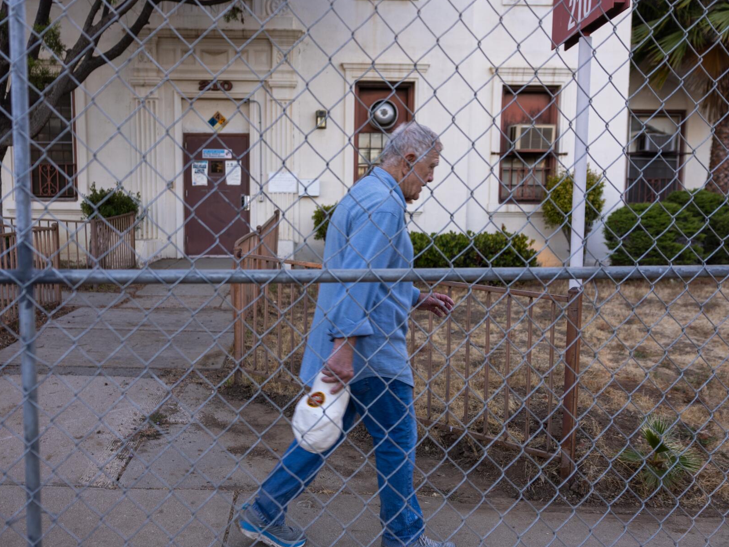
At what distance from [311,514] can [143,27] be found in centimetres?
949

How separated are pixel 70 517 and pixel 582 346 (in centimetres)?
522

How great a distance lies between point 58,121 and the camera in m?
12.0

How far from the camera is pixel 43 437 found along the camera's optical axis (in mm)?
4012

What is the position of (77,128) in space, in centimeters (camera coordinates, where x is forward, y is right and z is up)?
(1160, -498, 252)

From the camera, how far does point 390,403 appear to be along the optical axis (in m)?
2.70

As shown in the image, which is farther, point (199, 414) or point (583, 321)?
point (583, 321)

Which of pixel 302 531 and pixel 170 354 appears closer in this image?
pixel 302 531

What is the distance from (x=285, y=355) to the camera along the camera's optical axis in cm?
548

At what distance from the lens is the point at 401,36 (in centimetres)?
1131

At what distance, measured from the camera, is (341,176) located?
1150 cm

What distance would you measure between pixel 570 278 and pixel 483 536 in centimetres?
152

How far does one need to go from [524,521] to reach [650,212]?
8547 mm

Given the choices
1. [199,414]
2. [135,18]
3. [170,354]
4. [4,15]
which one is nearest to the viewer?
[199,414]

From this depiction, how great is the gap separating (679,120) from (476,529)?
1270 cm

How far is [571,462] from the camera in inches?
131

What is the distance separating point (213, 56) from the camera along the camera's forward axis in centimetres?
1124

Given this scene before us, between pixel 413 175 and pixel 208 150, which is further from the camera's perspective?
pixel 208 150

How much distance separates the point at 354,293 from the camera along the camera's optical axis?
8.08 feet

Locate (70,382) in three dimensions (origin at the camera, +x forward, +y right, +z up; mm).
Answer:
(4962, -2172, -808)

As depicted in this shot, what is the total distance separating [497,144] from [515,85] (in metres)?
1.14

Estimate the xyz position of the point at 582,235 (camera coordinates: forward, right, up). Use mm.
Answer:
(2926, 967, 167)

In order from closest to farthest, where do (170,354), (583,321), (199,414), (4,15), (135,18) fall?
(199,414)
(170,354)
(583,321)
(4,15)
(135,18)
